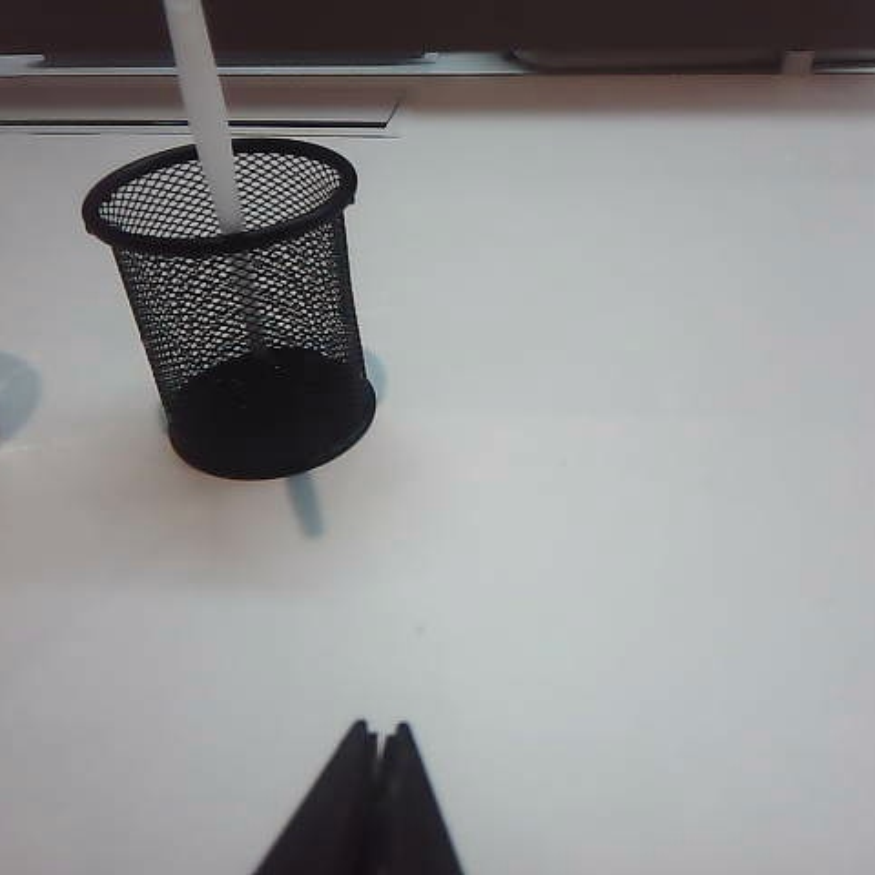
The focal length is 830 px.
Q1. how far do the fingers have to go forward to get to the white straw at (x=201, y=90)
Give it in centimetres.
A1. 20.7 centimetres.

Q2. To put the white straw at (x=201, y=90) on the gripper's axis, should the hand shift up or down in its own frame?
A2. It's up in the gripper's frame.

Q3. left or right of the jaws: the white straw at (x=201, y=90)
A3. For the white straw at (x=201, y=90), it's left.

